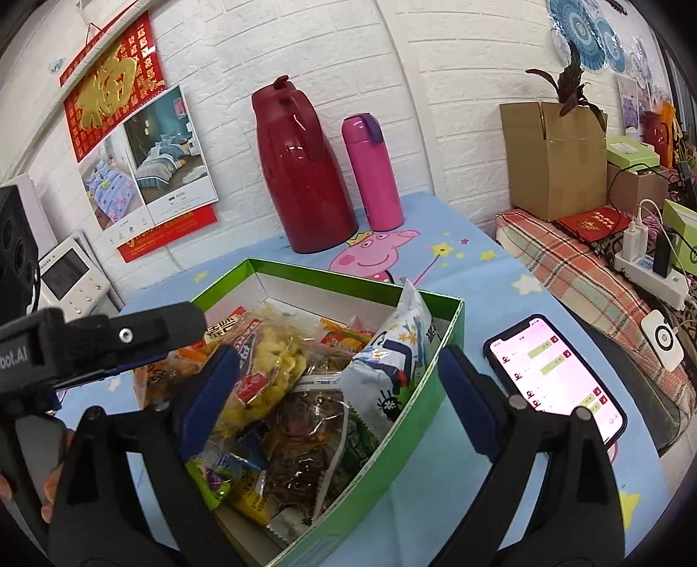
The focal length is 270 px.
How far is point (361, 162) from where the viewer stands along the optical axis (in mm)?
385

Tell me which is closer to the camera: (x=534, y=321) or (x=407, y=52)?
(x=534, y=321)

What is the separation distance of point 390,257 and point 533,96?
0.570 metres

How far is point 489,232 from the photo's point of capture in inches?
23.17

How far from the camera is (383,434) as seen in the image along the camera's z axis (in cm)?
13.6

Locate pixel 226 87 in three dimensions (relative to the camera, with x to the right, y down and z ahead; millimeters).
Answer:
(-220, -374, 407)

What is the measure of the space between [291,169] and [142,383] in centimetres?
35.7

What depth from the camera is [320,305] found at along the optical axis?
0.937ft

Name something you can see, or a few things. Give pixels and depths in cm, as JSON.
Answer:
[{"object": "green wall", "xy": [393, 449], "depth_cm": 11.2}, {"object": "white-and-blue packet", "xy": [393, 361], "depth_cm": 13.2}, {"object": "lit phone", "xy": [552, 374], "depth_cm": 13.9}]

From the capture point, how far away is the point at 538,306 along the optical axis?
20.2 cm

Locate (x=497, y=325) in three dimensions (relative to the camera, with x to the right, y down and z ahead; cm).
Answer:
(14.7, 4.6, 20.9)

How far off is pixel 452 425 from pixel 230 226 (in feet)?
1.850

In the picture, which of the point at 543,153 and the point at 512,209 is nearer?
the point at 543,153

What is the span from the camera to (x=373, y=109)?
0.452m

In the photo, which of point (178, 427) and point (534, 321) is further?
point (534, 321)

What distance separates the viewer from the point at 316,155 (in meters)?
0.379

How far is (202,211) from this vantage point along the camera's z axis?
0.526 m

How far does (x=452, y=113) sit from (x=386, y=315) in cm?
47.9
